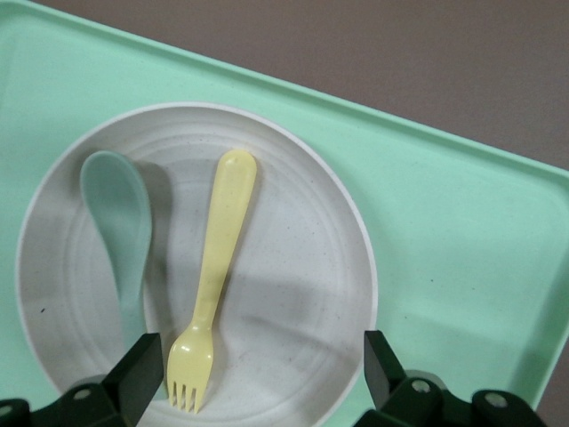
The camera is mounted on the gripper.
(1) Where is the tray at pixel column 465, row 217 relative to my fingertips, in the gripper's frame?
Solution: Right by 108 millimeters, up by 55 millimeters, forward by 27 millimeters
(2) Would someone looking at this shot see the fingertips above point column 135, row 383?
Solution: Yes
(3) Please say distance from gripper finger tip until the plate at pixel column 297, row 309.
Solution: Approximately 36 millimeters
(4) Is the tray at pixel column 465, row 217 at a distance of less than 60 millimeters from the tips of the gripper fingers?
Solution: No
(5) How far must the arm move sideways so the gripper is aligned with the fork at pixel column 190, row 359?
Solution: Left by 44 millimeters
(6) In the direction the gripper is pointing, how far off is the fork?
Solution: Approximately 28 millimeters
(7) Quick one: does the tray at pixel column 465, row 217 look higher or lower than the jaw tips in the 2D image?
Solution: Higher
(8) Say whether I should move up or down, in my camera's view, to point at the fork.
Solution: Down
